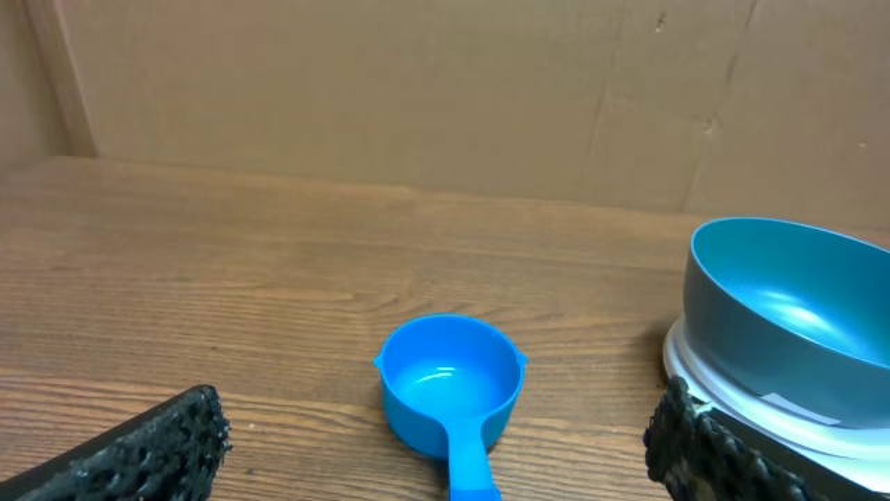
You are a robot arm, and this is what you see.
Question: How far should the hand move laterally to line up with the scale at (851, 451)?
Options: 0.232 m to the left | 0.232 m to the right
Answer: 0.232 m to the right

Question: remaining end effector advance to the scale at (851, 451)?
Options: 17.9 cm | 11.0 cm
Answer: 11.0 cm

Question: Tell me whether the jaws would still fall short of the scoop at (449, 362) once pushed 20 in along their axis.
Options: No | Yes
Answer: No

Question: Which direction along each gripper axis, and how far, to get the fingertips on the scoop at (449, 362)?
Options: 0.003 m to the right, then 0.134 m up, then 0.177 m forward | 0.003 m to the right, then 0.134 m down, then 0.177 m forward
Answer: 0.003 m to the right, then 0.134 m down, then 0.177 m forward

